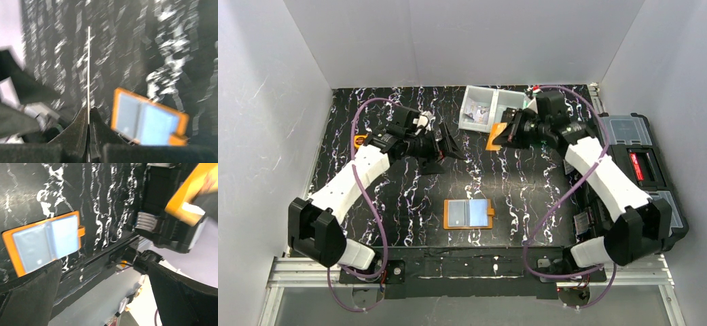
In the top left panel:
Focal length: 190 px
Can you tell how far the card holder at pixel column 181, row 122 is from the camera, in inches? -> Roughly 13.3 inches from the viewpoint.
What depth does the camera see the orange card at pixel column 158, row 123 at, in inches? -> It's roughly 14.1 inches from the lens.
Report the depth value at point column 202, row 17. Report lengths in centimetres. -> It's roughly 29.1 centimetres from the lens.
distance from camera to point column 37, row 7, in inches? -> Point column 37, row 7 sits about 23.5 inches away.
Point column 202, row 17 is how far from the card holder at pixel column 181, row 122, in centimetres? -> About 17.0 centimetres apart.
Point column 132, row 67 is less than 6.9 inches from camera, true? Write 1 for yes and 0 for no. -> 0
